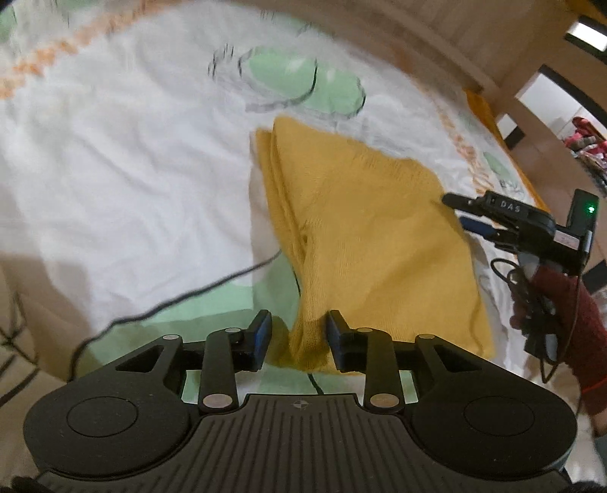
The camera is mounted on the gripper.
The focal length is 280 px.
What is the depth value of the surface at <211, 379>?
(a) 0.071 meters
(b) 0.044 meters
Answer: a
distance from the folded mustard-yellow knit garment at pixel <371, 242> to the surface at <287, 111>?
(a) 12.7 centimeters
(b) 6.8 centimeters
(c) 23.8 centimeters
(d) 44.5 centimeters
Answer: c
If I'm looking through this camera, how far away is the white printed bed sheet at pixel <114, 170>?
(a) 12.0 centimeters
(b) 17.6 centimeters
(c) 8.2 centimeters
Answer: b
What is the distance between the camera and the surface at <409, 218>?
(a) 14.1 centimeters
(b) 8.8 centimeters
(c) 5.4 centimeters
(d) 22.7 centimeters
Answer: d
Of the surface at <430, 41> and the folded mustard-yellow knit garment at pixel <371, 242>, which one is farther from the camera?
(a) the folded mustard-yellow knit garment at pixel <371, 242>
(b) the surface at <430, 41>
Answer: b
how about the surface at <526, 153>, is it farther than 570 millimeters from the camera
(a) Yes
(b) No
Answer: a
